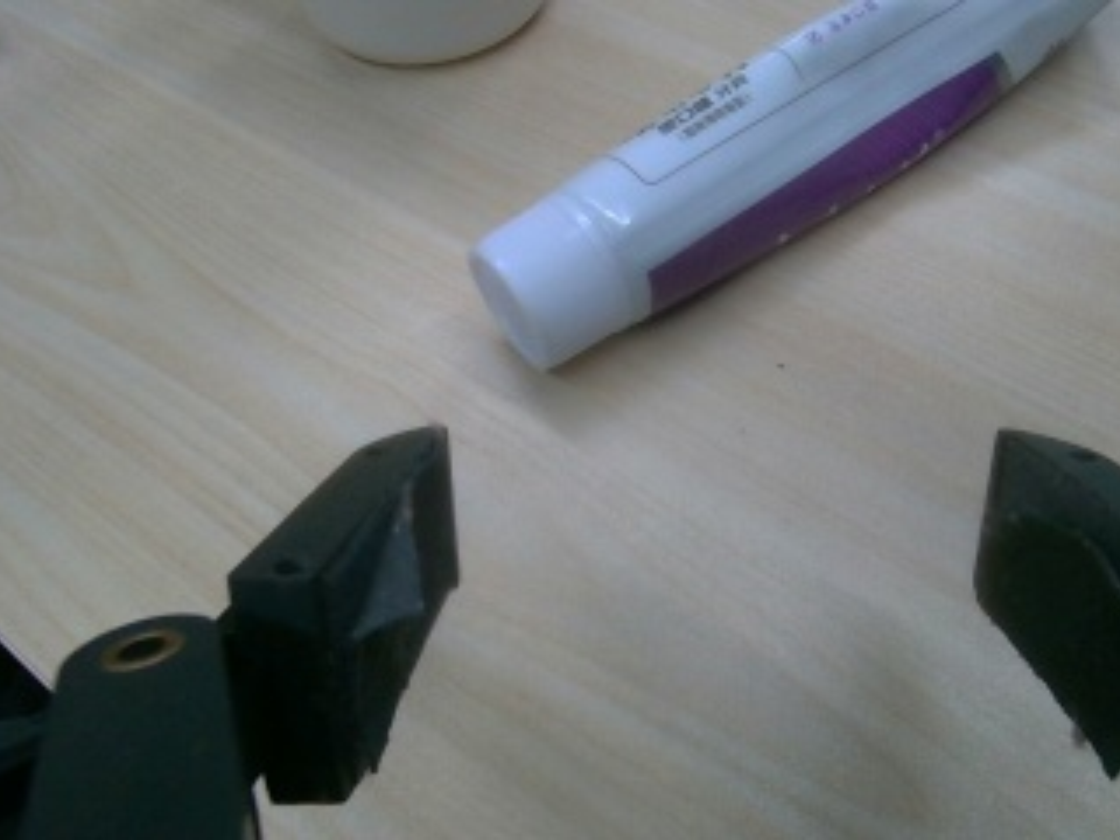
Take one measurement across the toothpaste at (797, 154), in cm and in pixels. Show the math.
Physical size ~ 3.5 cm
Edges: (742, 68), (834, 212)
Size in the image = sqrt((834 - 742)**2 + (212 - 68)**2) = 171 px
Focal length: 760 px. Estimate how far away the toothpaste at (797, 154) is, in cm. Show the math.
Distance = focal length * physical size / size in the image = 760 * 3.5 / 171 = 15.6 cm
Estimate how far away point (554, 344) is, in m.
0.141
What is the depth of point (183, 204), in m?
0.184
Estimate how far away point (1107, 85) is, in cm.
19.1
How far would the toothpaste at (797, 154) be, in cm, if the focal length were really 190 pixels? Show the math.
Distance = focal length * physical size / size in the image = 190 * 3.5 / 171 = 3.9 cm
